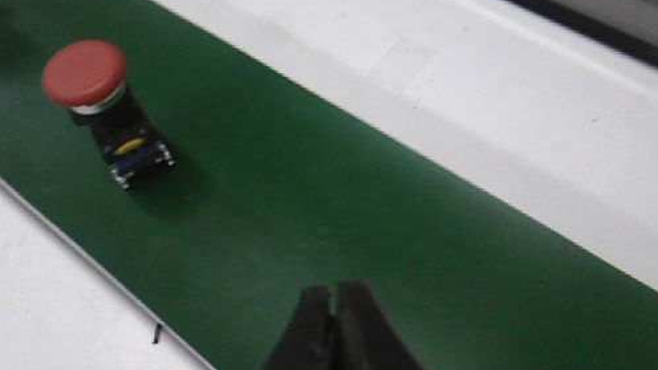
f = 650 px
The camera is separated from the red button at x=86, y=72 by 29.3 cm.
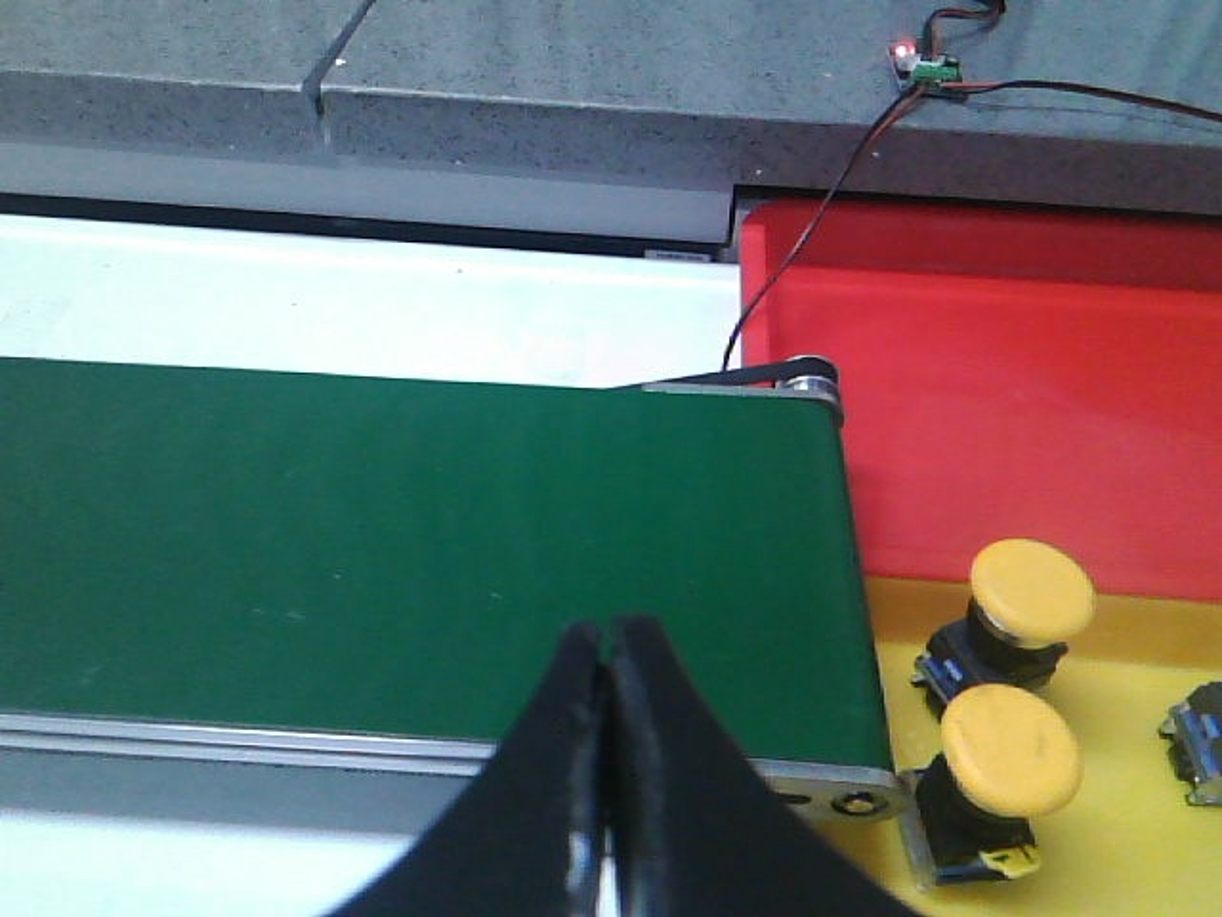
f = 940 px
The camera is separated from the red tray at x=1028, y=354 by 48.9 cm.
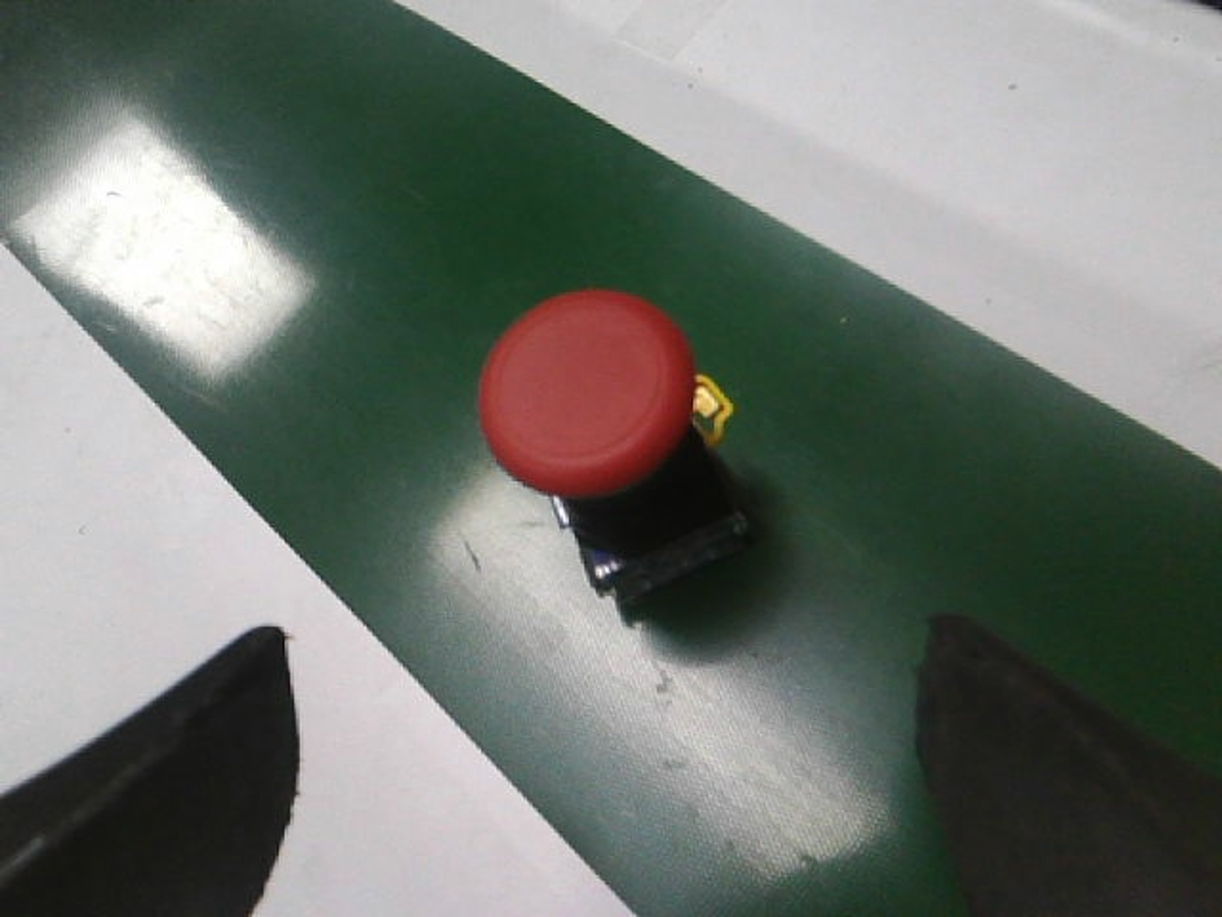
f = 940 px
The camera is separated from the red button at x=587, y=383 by 15.5 cm.
